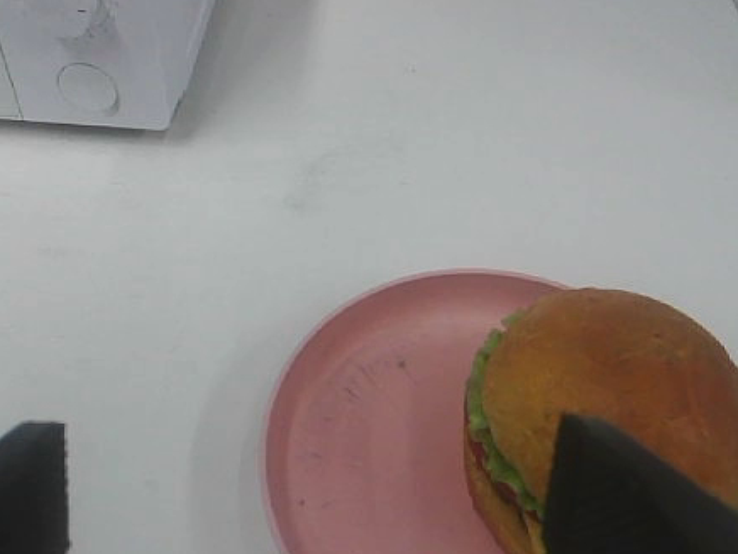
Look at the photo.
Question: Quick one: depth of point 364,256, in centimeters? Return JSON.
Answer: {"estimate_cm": 48.6}

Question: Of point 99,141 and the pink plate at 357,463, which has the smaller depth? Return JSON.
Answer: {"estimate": "pink plate at 357,463"}

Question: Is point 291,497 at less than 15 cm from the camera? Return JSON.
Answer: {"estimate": false}

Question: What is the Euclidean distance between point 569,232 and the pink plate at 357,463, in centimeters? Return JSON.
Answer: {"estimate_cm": 20.2}

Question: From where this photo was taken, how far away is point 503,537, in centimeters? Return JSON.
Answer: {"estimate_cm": 36.2}

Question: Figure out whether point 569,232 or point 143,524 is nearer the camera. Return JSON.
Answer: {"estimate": "point 143,524"}

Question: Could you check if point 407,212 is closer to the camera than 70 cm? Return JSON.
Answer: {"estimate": true}

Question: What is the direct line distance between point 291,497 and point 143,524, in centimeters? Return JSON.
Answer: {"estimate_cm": 6.8}

